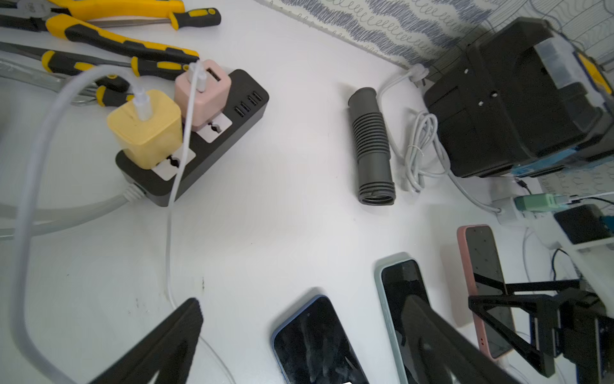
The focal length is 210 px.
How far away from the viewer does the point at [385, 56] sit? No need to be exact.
46 cm
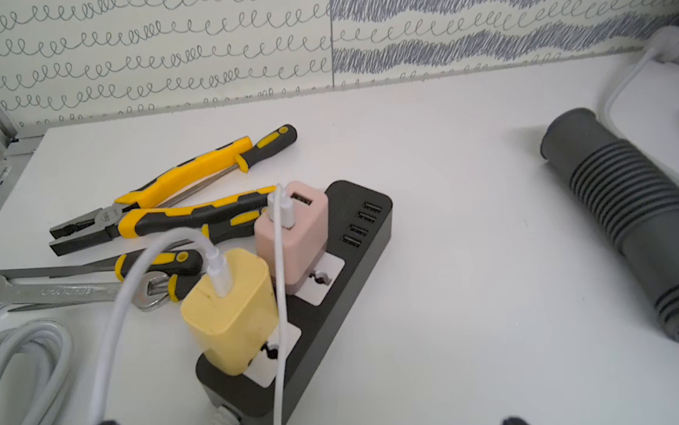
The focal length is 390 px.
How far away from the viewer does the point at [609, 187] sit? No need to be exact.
26 cm
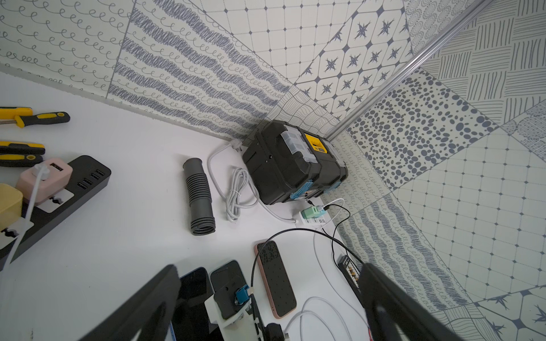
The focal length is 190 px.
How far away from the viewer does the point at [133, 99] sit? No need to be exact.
45 cm
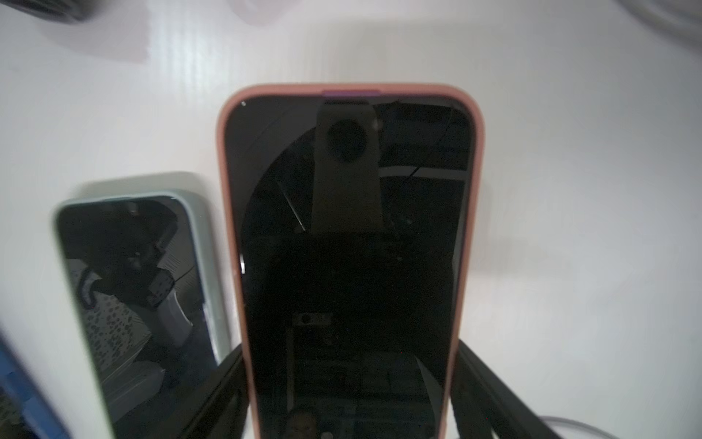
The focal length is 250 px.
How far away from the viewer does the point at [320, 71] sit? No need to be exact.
12 cm
